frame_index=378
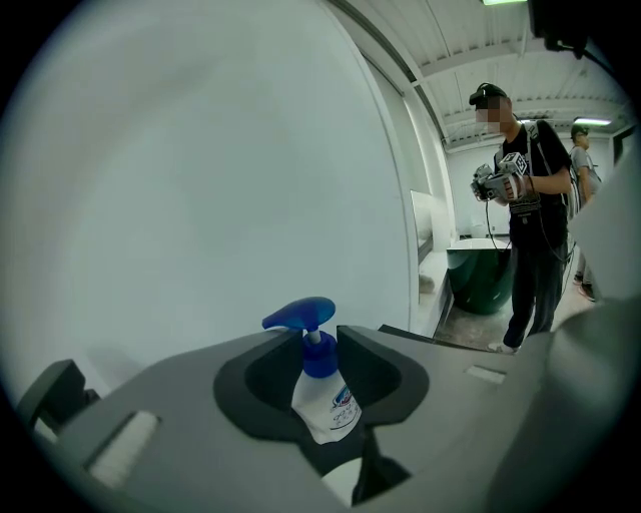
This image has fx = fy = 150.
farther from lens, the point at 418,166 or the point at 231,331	the point at 418,166
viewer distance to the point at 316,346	10.0 cm
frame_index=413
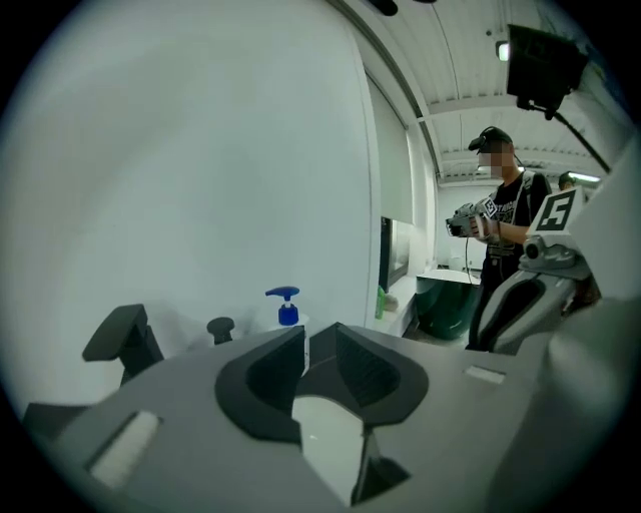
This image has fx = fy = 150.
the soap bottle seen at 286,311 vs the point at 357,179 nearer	the soap bottle seen at 286,311
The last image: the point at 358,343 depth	7.9 cm
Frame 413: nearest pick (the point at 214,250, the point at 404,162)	the point at 214,250
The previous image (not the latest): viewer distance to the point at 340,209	22.3 cm
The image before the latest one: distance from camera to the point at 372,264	28.0 cm
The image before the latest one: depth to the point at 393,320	35.6 cm
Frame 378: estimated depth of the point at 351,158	24.5 cm
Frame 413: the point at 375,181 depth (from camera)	53.4 cm
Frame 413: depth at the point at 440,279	109.6 cm
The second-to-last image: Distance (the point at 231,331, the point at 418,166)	174.7 cm
